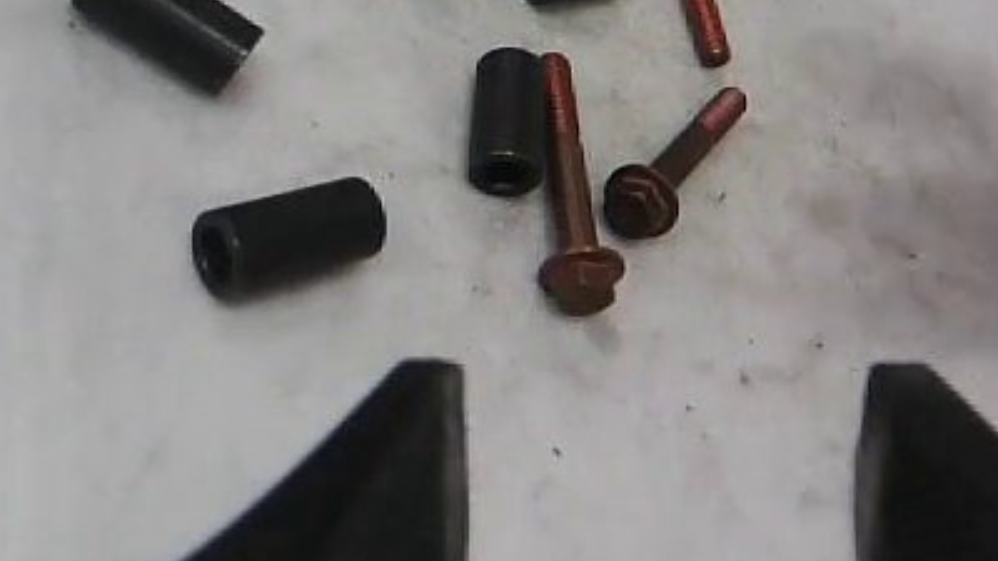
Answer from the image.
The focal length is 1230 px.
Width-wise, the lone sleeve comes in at 1.8 cm.
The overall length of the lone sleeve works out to 3.8 cm.
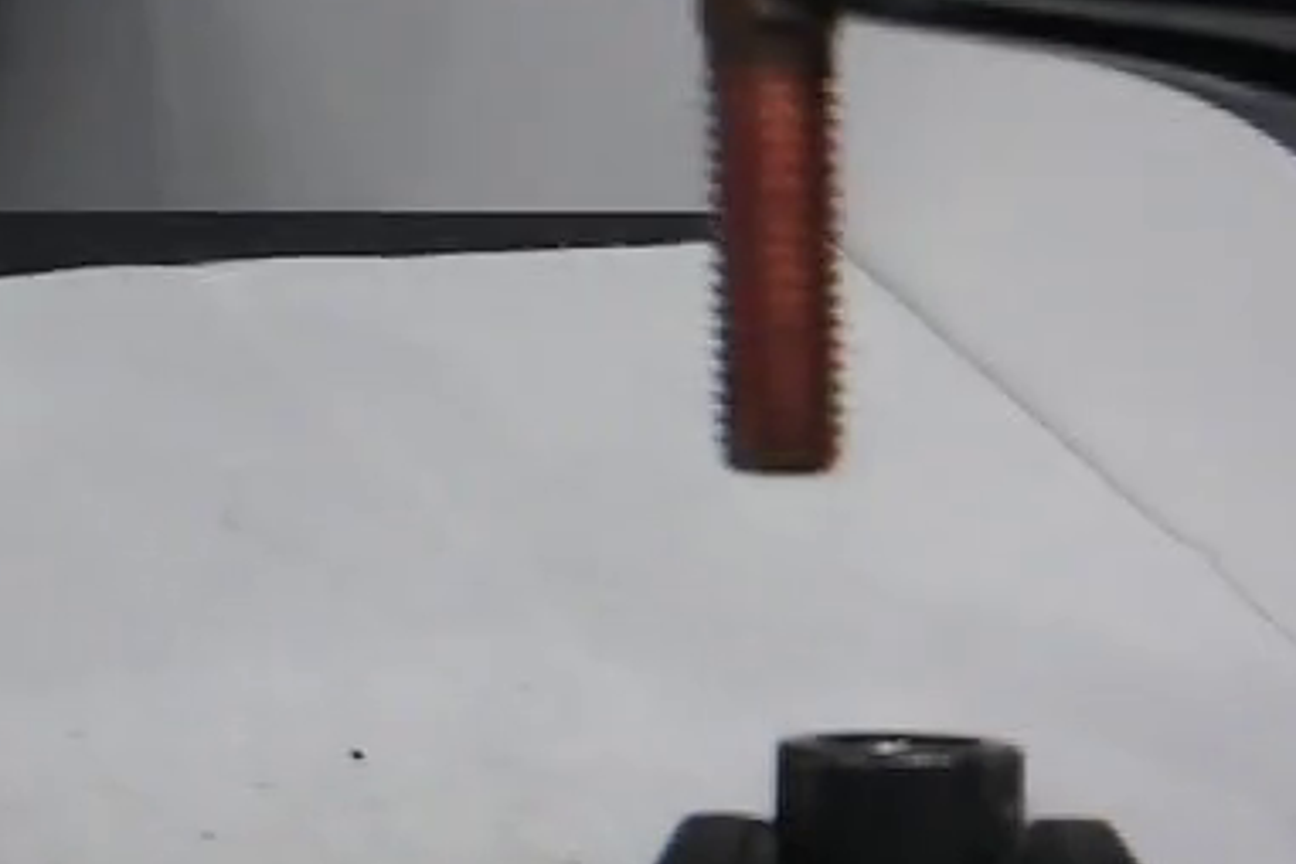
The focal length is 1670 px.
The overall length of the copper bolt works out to 2.9 cm.
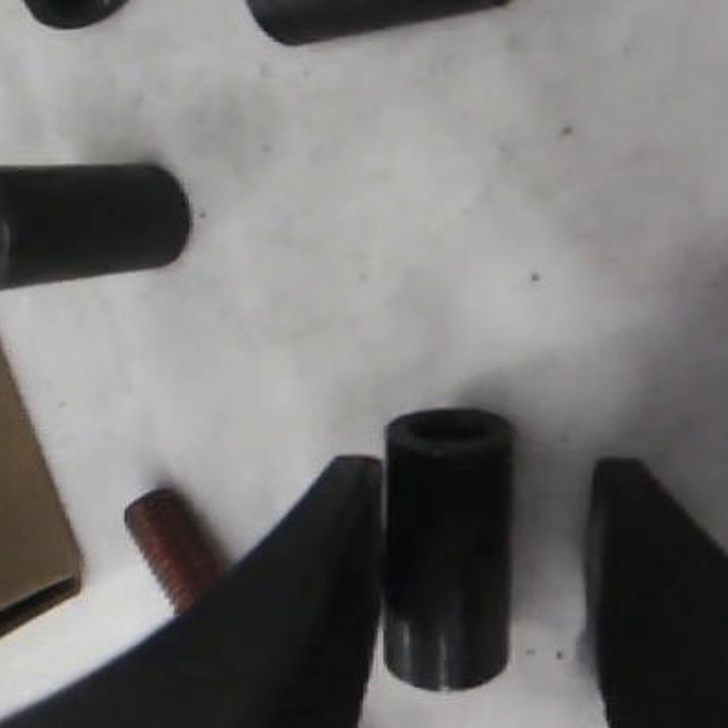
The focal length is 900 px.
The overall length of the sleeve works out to 3.6 cm.
